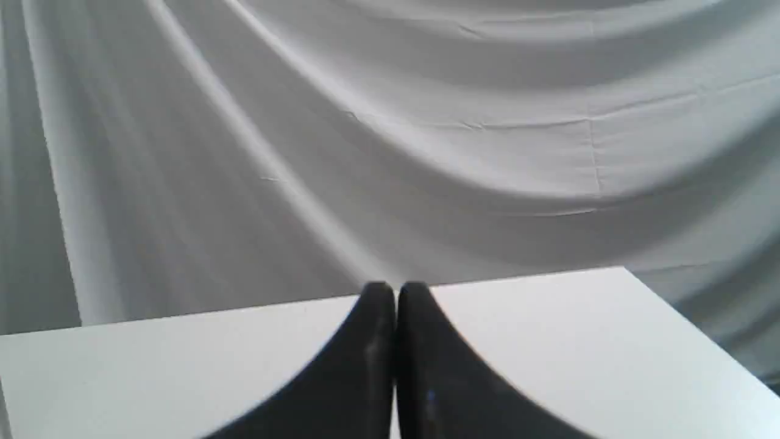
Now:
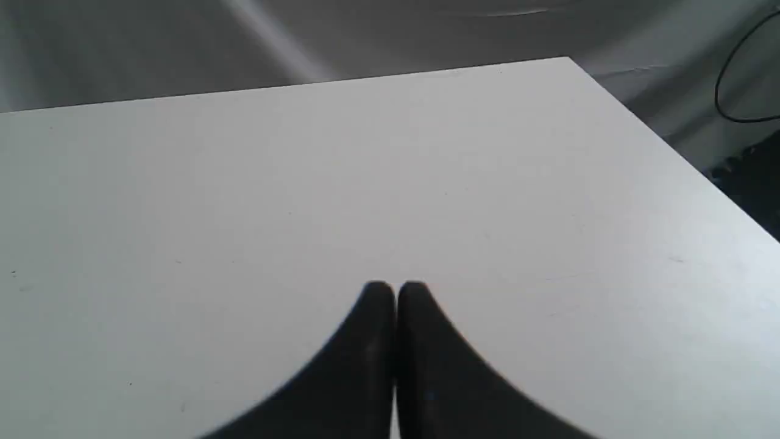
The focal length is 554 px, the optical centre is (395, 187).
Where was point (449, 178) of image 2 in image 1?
hidden
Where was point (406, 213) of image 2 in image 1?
out of view
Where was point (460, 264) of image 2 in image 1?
out of view
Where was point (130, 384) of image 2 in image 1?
out of view
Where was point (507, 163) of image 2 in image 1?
[571, 385]
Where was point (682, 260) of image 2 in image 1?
out of view
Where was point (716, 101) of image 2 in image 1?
out of view
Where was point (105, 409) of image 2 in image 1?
out of view
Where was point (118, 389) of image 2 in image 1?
out of view
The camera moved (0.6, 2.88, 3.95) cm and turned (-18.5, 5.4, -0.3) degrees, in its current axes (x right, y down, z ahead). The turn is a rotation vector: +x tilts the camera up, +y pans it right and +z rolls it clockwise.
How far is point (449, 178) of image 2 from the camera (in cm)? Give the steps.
In image 1: hidden, so can't triangulate
Depth by eye ≈ 48.3 cm
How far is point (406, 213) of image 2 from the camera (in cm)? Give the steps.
In image 1: out of view, so can't triangulate
Depth by eye ≈ 44.4 cm
